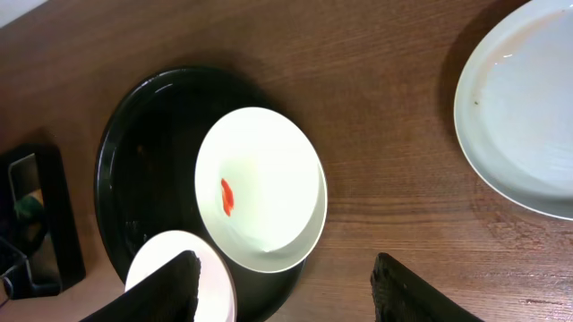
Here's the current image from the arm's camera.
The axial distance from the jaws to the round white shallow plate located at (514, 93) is 7.4 inches.
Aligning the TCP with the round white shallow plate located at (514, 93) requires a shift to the right.
